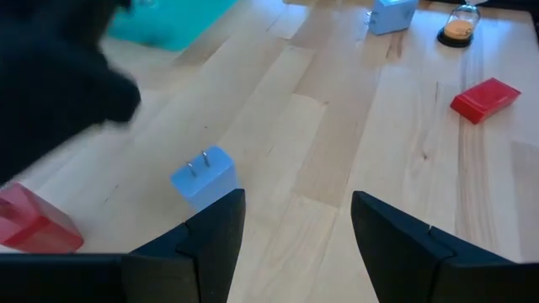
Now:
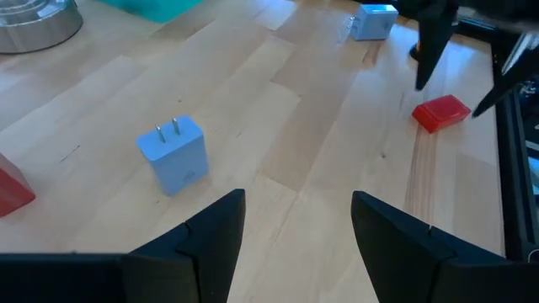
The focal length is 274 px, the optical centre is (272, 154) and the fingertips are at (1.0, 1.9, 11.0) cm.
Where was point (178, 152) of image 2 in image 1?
[211, 186]
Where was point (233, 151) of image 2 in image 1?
[265, 172]
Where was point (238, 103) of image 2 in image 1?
[264, 120]
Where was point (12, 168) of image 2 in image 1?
[58, 215]
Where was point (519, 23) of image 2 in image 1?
out of view
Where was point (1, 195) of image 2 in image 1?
[48, 241]
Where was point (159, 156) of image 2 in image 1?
[194, 193]
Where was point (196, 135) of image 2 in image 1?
[227, 165]
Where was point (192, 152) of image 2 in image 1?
[225, 183]
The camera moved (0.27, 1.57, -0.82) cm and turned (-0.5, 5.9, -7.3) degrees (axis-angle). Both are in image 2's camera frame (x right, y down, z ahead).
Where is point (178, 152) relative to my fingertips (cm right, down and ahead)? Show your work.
In image 1: (211, 186)
Lens distortion: small
Without the rotation = (211, 186) rotated by (0.5, -5.9, 7.3) degrees = (177, 174)
Parallax in y = 174 - 152 = 22 px
Pixels from centre = 174 - 154 = 20 px
Depth = (focal length × move down - pixels from centre × move ahead) / parallax = (274 × 1.57 - 20 × (-0.82)) / 22 = (430.18 - (-16.4)) / 22 = 446.58 / 22 = 20.3 cm
Right of the camera = (x - centre x) × depth / focal length = (178 - 272) × 20.3 / 274 = -7.0 cm
Down from the camera = (y - centre y) × depth / focal length = (152 - 154) × 20.3 / 274 = -0.1 cm
Offset = (right, down, depth) - fingertips = (-7.0, -0.1, 20.3) - (1.0, 1.9, 11.0) = (-8.0, -2.0, 9.3) cm
Between the fingers? no
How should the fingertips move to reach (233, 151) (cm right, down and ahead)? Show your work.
In image 1: (265, 172)
Lens distortion: small
Without the rotation = (265, 172) rotated by (0.5, -5.9, 7.3) degrees = (235, 167)
Parallax in y = 167 - 151 = 16 px
Pixels from centre = 167 - 154 = 13 px
Depth = (focal length × move down - pixels from centre × move ahead) / parallax = (274 × 1.57 - 13 × (-0.82)) / 16 = (430.18 - (-10.66)) / 16 = 440.84 / 16 = 27.6 cm
Right of the camera = (x - centre x) × depth / focal length = (233 - 272) × 27.6 / 274 = -3.9 cm
Down from the camera = (y - centre y) × depth / focal length = (151 - 154) × 27.6 / 274 = -0.3 cm
Offset = (right, down, depth) - fingertips = (-3.9, -0.3, 27.6) - (1.0, 1.9, 11.0) = (-4.9, -2.2, 16.6) cm
Between the fingers? no
